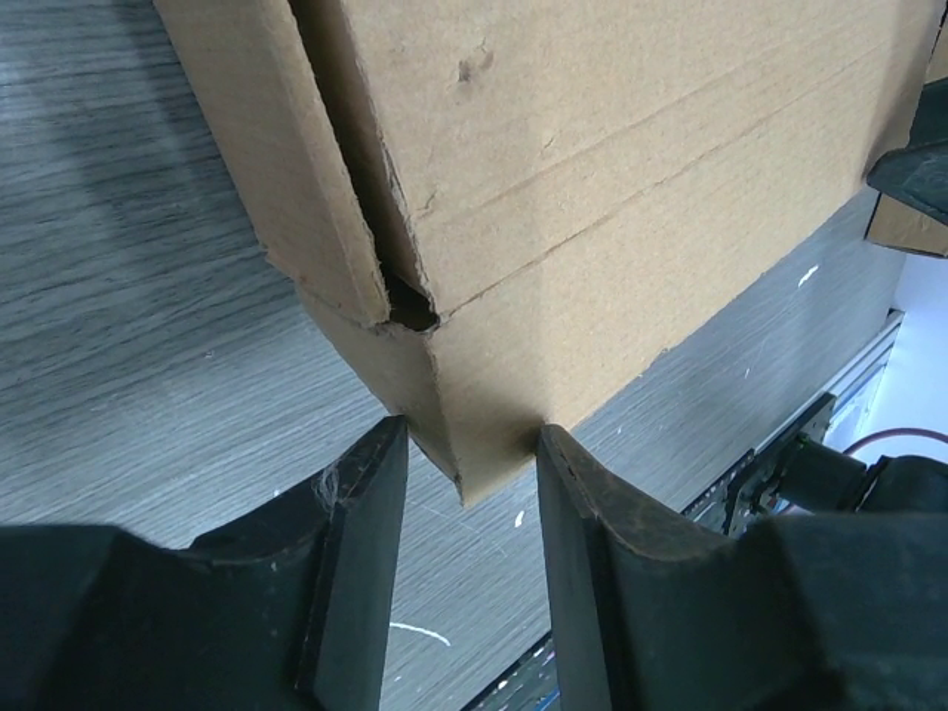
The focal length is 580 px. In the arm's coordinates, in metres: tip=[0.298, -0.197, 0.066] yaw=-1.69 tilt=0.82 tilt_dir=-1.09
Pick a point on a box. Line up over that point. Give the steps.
Box: at (508, 196)
Where the gripper would land: (466, 424)
Gap right in the picture: about -0.006 m (measured in the arm's xy plane; from this camera angle, the point appears right of the landing spot)
Gap up in the picture: about 0.061 m
Picture right, in the arm's axes = (cos(yaw), sin(yaw)) = (cos(-1.69), sin(-1.69)) = (-0.119, -0.993)
Picture up, in the arm's axes = (-sin(yaw), cos(yaw)) = (0.993, -0.119)
Move = gap right * picture right + gap up * picture up = -0.006 * (-0.119, -0.993) + 0.061 * (0.993, -0.119) = (0.061, -0.001) m
Target = tip + move = (0.298, -0.197) + (0.061, -0.001) = (0.359, -0.198) m
Distance to move = sqrt(0.061^2 + (-0.001)^2) = 0.061 m
Already lined up (within 0.02 m)? 0.061 >= 0.02, so no
